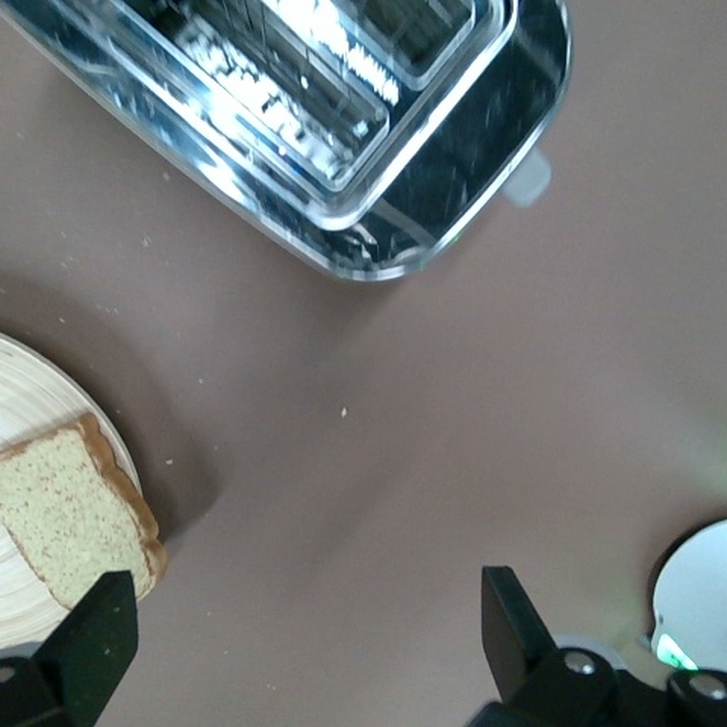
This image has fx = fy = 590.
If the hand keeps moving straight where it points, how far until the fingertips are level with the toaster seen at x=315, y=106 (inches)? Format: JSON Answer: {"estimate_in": 6.4}
